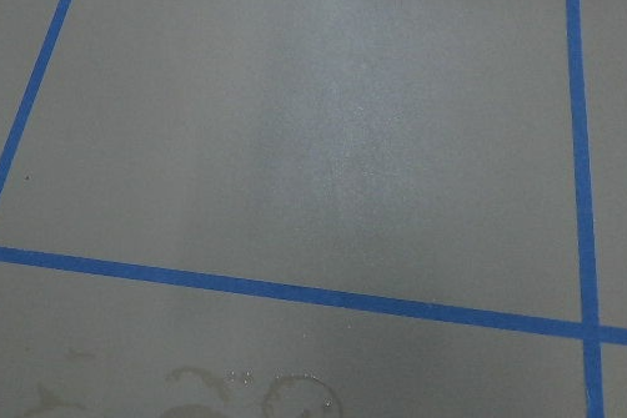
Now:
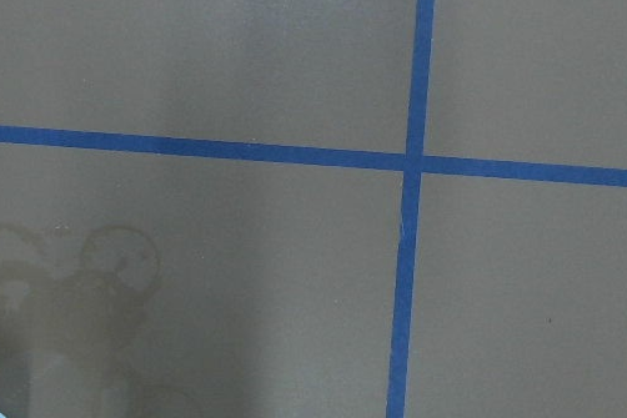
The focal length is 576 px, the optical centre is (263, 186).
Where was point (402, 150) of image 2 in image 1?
[579, 319]
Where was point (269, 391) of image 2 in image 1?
out of view
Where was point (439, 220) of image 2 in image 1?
[624, 391]
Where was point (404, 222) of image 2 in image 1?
[589, 391]
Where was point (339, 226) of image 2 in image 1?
[523, 391]
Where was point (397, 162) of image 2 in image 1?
[575, 331]
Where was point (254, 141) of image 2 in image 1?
[434, 302]
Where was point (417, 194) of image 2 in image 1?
[599, 363]
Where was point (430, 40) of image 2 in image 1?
[591, 220]
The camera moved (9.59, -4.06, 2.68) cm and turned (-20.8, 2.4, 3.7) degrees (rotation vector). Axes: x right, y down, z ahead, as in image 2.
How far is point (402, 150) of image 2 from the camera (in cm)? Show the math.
Match in image 1: (579, 319)
Lens distortion: small
Corrected for the turn = (579, 319) rotated by (20.8, -2.4, -3.7) degrees = (546, 87)
Disparity in x = 546 - 402 = 144 px
Pixels from centre = 546 - 263 = 283 px
Depth = (focal length · move right - pixels from centre · move ahead) / disparity = (576 · 9.59 - 283 · 2.68) / 144 = (5523.84 - 758.44) / 144 = 4765.4 / 144 = 33.1 cm
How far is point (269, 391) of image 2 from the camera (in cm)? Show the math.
Match in image 1: out of view, so can't triangulate
Estimated depth ≈ 33.1 cm
